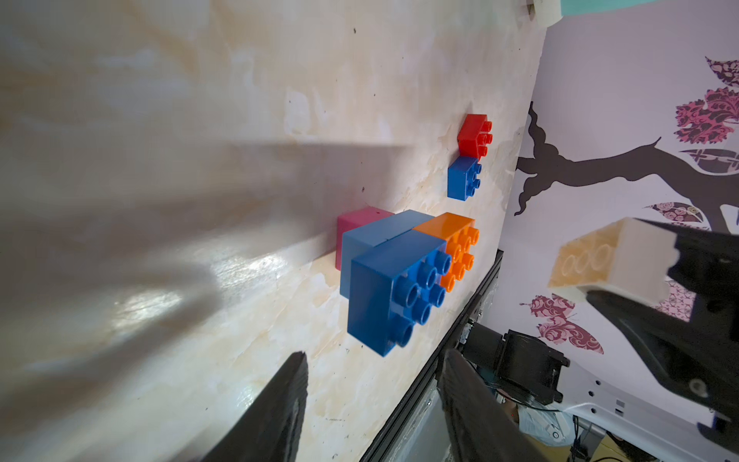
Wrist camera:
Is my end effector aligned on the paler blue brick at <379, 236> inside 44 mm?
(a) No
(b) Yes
(b)
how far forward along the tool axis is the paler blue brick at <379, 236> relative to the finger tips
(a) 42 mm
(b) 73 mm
(a)
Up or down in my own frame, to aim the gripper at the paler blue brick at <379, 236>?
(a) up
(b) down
(a)
